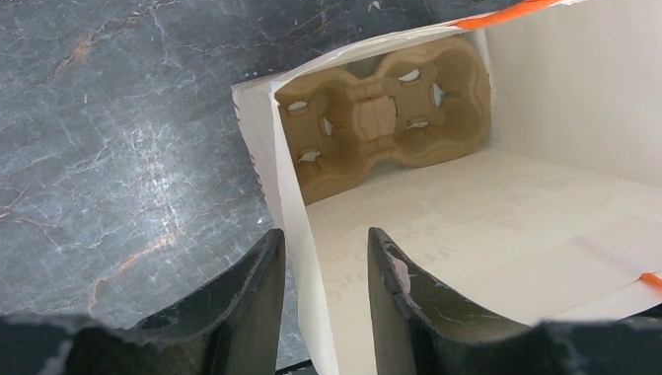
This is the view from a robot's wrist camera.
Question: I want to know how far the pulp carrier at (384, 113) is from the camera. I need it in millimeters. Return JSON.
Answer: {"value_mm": 363}

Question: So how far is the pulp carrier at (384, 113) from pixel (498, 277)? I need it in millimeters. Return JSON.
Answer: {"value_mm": 195}

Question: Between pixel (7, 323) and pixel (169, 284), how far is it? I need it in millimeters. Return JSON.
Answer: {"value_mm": 383}

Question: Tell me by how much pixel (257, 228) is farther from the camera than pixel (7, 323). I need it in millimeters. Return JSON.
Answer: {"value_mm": 364}

